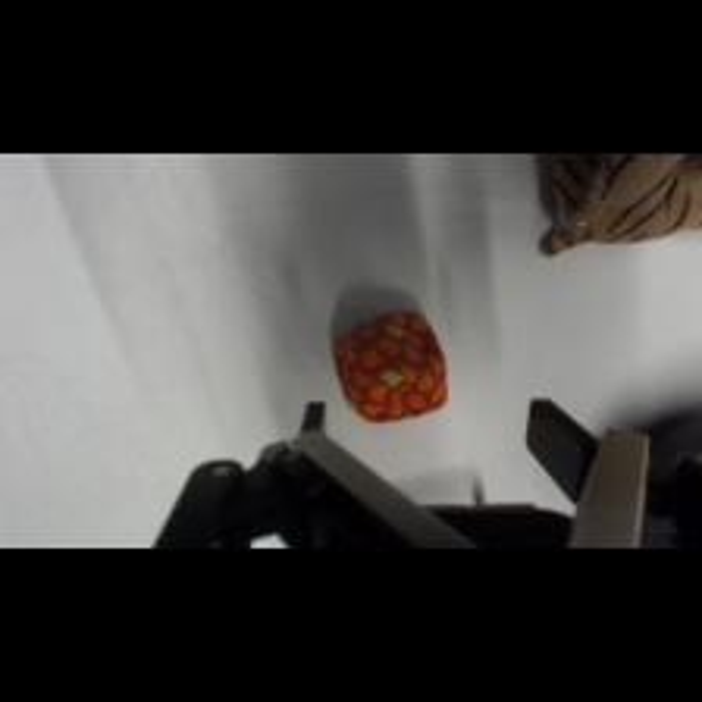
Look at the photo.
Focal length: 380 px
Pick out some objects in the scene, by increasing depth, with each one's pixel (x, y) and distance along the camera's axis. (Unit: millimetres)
brown tiger-striped plush toy: [603, 199], 177 mm
orange patterned bean bag: [390, 368], 196 mm

